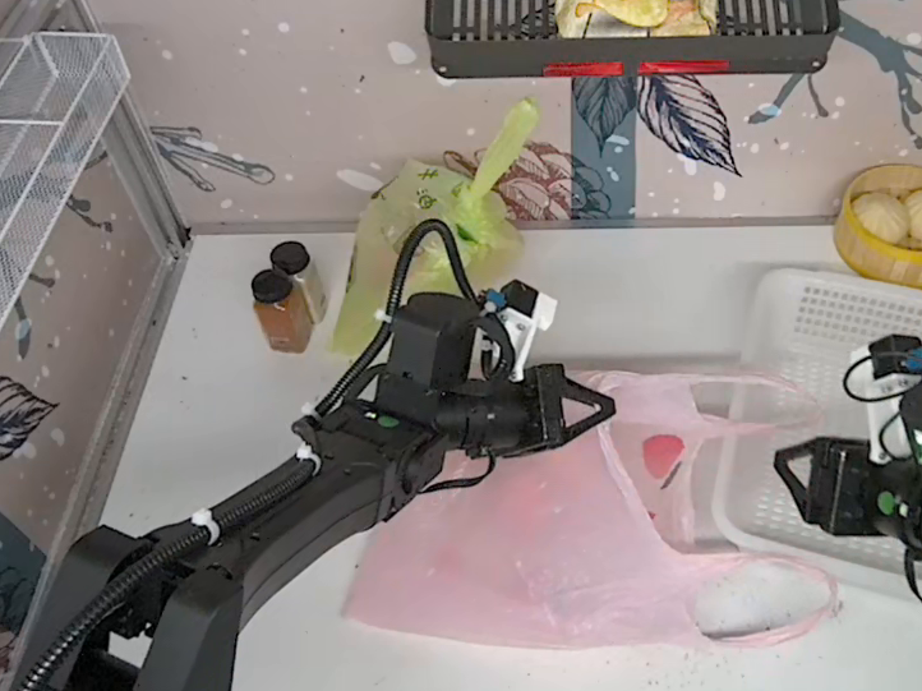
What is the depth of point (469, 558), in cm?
91.8
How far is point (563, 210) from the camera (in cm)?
126.4
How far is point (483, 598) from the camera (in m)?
0.897
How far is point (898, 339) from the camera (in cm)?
67.7
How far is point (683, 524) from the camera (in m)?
0.913
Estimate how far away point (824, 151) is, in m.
1.217
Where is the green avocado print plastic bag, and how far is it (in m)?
(418, 190), 0.985 m
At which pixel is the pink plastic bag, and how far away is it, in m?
(575, 538), 0.875 m
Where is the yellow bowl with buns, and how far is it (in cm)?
(899, 225), 115.2 cm
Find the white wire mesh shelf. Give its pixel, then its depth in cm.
(58, 83), 94.3 cm
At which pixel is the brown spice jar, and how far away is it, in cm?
(284, 316), 105.8 cm
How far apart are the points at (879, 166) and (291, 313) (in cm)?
77.0
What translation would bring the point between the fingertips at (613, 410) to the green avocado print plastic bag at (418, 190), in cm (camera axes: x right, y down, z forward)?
-20.0, -21.6, 14.5
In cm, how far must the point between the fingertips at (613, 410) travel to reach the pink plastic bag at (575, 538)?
13.3
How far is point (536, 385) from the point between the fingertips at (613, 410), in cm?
10.9
